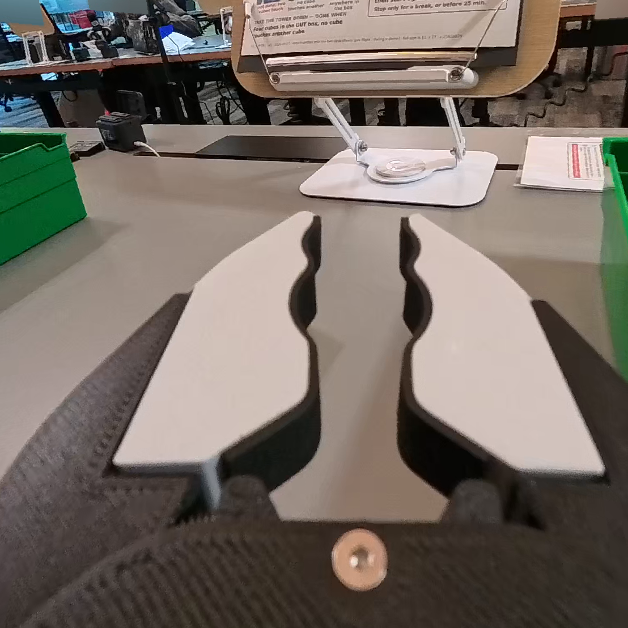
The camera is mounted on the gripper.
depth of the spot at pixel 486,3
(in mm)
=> around 343 mm
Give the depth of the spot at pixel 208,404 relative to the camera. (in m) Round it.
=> around 0.08 m
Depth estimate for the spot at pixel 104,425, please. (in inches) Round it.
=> around 3 in
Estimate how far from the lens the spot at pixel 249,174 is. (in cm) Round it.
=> around 64 cm
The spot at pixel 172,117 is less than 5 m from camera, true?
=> yes
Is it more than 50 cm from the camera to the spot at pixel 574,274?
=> no
